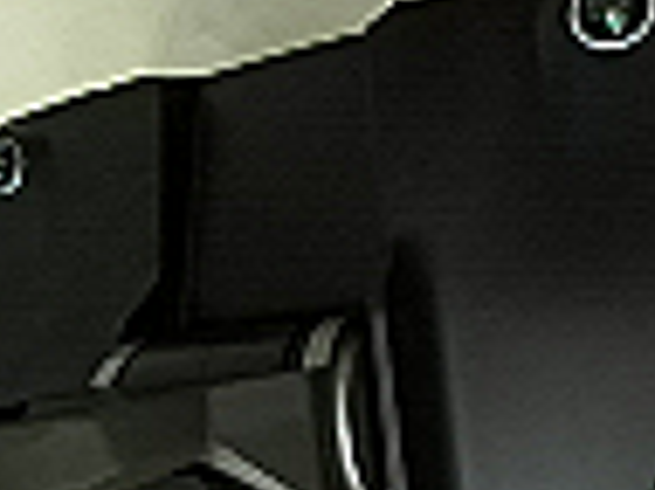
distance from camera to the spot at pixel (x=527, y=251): 395 millimeters.
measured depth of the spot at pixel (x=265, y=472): 311 millimeters.
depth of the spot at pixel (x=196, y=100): 583 millimeters.
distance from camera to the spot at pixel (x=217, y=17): 862 millimeters.
